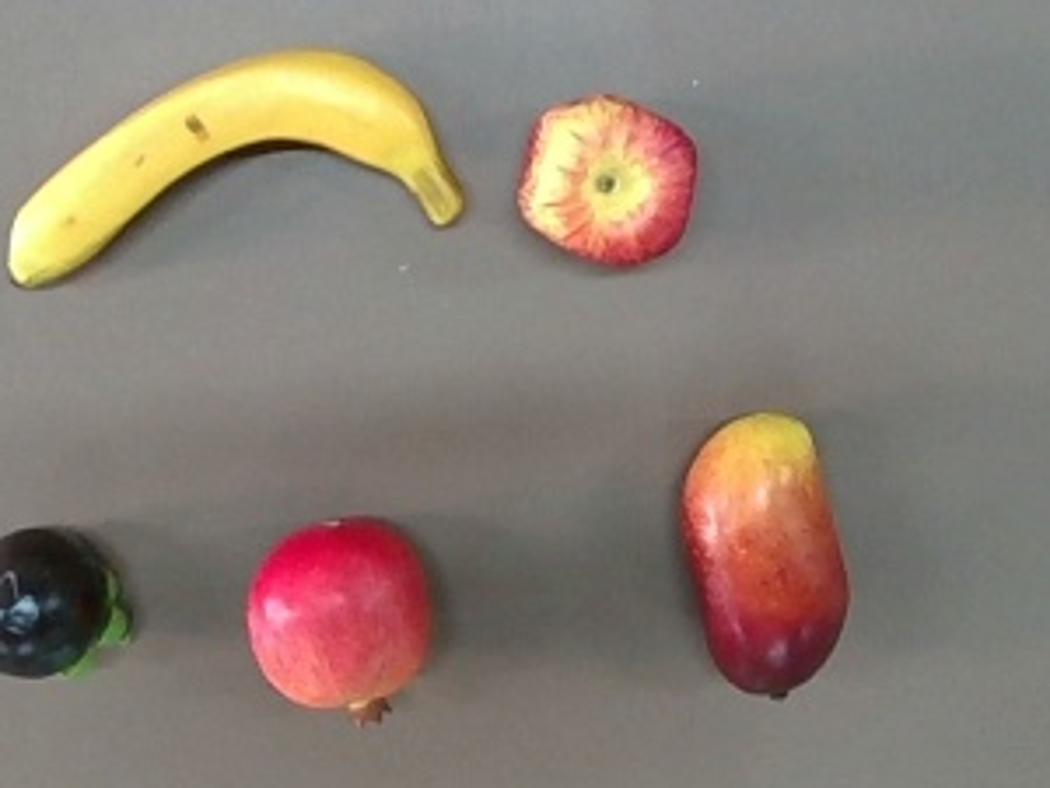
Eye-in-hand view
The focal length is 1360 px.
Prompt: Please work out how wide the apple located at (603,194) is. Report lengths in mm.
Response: Roughly 66 mm.

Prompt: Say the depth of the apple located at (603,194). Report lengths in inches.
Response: The camera is 20.4 in from the apple located at (603,194).

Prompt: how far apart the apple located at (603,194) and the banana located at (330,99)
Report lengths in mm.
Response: Around 115 mm, point to point.

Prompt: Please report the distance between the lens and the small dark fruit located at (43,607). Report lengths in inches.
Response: 22.3 in, roughly.

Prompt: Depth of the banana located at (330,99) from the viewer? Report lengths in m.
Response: It's 0.537 m away.

